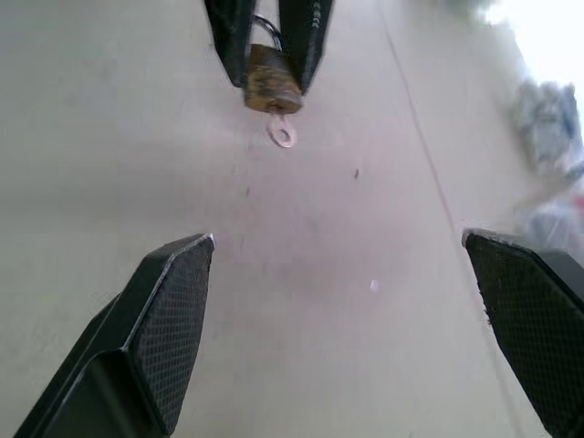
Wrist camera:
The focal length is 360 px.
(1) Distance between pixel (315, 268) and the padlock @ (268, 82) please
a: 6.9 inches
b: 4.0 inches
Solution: b
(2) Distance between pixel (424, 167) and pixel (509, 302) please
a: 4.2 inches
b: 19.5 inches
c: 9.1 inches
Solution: c
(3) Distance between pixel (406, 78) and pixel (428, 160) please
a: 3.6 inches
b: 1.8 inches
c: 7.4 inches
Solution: a
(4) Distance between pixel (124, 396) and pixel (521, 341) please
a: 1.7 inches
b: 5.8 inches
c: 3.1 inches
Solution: c
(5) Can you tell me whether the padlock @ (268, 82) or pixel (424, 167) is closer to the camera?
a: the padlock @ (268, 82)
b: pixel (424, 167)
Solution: a
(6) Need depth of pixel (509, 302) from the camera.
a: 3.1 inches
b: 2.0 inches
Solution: a
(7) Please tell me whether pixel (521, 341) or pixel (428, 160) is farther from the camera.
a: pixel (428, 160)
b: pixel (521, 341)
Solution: a
